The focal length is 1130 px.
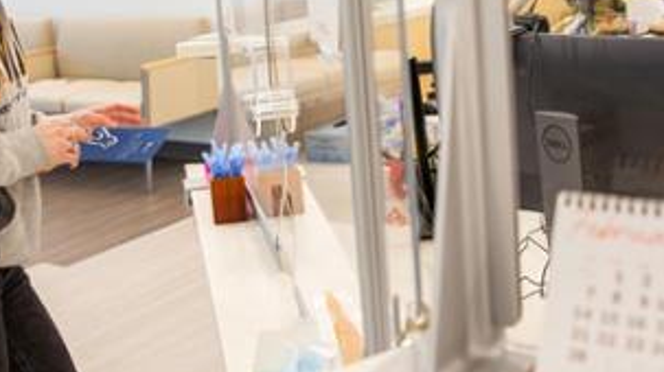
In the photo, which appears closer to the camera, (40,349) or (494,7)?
(494,7)

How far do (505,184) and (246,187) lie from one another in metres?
2.87

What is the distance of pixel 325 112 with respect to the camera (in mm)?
2573

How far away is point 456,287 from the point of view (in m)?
0.91

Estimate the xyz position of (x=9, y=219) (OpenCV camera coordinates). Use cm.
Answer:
(-55, 6, 199)

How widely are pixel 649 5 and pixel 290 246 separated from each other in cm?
113

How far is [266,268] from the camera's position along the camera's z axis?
10.7 feet

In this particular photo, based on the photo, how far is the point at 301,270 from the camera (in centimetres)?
288

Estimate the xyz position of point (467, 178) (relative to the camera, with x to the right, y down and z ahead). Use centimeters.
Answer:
(11, -1, 91)

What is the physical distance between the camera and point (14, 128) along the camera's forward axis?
208 cm

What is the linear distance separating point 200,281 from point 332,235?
2.11m

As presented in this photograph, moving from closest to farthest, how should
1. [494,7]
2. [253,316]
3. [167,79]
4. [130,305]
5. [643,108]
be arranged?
1. [494,7]
2. [643,108]
3. [253,316]
4. [130,305]
5. [167,79]

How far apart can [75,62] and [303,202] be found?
16.8 feet

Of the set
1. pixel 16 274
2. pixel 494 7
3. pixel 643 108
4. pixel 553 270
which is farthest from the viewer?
pixel 16 274

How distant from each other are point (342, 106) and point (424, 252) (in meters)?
1.14

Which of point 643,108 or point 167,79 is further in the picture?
point 167,79

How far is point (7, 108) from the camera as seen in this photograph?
6.76ft

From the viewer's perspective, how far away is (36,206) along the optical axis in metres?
2.13

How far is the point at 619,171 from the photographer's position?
143 centimetres

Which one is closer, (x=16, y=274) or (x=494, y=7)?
(x=494, y=7)

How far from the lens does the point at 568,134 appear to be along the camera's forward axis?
1525 millimetres

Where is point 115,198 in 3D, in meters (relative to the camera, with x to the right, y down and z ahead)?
(-1.21, 0.06, 6.48)

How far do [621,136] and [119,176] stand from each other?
5.78 meters
